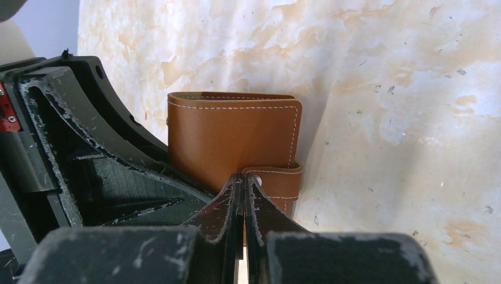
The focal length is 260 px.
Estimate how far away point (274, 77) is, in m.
0.179
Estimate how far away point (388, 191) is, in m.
0.134
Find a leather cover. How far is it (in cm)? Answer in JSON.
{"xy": [234, 129], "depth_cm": 13.9}
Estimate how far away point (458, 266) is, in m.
0.116
